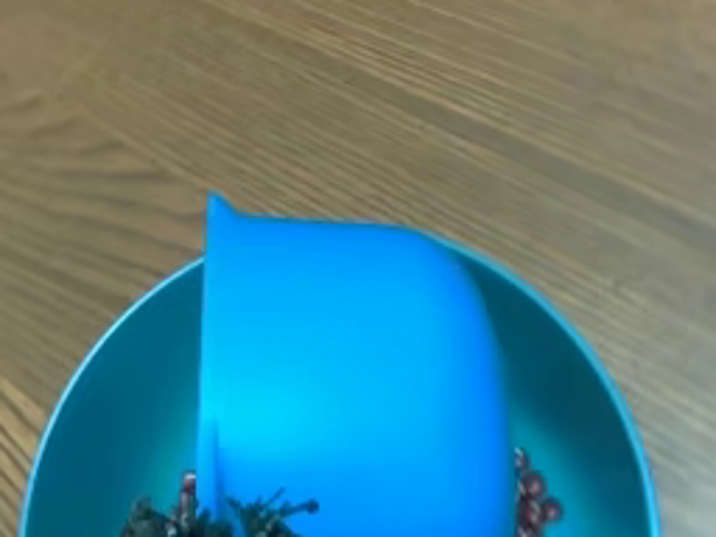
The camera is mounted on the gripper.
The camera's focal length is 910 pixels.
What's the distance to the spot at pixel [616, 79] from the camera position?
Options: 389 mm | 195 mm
389 mm
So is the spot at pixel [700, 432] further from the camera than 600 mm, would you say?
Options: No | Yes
No
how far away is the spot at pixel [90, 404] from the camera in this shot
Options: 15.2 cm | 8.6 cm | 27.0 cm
27.0 cm
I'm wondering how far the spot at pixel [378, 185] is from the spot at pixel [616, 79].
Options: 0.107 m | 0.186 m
0.107 m
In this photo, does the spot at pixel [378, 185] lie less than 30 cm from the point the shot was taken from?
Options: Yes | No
No
